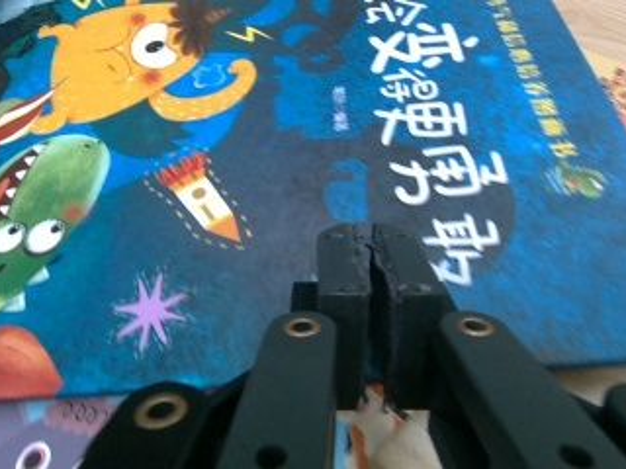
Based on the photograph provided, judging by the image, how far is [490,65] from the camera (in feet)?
0.502

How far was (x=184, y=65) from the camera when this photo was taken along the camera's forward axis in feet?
0.579

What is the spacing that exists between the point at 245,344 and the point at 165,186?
0.063 meters

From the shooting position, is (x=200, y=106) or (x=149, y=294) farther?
(x=200, y=106)

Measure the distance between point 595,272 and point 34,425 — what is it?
153 mm

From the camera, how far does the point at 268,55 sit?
0.173 meters

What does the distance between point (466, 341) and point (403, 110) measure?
102mm

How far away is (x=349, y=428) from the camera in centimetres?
10.4

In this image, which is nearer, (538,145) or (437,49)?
(538,145)

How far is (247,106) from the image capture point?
158mm

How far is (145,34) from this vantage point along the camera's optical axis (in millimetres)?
193

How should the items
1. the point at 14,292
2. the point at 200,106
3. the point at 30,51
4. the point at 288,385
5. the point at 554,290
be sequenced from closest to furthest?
the point at 288,385, the point at 554,290, the point at 14,292, the point at 200,106, the point at 30,51

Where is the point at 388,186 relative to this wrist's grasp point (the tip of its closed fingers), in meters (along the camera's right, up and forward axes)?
(0.010, 0.021, 0.018)

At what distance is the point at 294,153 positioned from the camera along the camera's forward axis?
0.468ft

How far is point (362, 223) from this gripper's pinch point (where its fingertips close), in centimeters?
1.6

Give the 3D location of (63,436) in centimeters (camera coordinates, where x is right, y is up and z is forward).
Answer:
(-6.4, -5.2, 11.2)

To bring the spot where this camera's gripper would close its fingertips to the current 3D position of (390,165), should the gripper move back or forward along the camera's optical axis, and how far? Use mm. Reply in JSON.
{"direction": "forward", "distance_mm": 23}

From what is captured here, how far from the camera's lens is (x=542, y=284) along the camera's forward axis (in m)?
0.108

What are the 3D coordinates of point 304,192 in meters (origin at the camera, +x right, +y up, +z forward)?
(-0.003, 0.013, 0.133)

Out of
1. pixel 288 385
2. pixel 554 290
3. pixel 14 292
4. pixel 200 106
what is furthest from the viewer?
pixel 200 106

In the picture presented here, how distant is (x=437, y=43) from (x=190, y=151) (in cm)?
10.3

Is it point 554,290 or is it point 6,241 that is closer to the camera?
point 554,290

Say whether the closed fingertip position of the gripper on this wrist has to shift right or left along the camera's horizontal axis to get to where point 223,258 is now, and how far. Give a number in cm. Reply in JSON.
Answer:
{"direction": "left", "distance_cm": 3.8}

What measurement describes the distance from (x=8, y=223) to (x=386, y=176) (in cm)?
12.4

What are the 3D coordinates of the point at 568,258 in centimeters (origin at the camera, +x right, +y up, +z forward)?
(6.8, -0.7, 11.0)

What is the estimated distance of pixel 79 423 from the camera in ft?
0.371

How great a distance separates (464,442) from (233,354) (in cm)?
6.3
